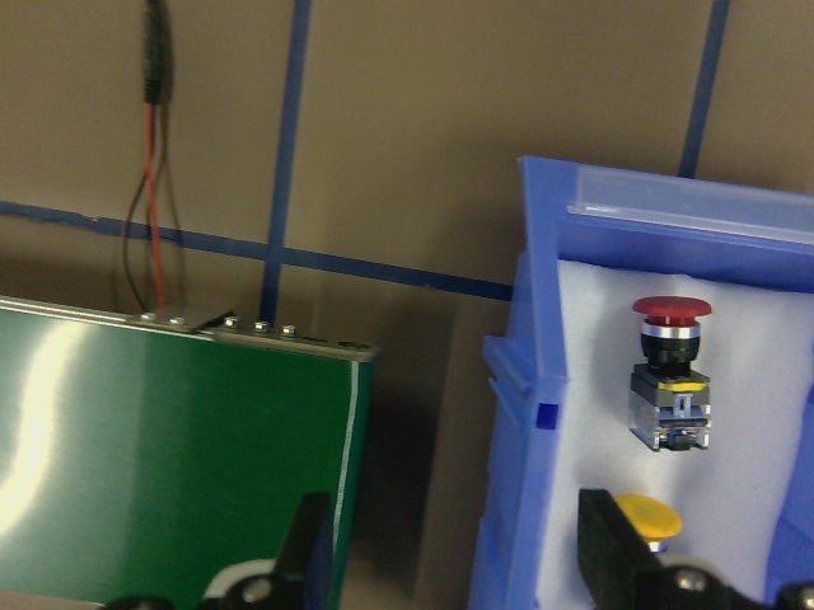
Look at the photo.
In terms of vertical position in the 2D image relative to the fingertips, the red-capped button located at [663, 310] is further up.
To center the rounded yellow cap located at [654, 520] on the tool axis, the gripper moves 12 centimetres to the right and 8 centimetres down.
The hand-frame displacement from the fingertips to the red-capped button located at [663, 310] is 12 centimetres to the right, 4 centimetres up and 16 centimetres forward.
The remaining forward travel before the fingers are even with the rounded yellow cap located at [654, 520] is 16 centimetres.
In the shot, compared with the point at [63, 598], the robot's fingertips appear higher.
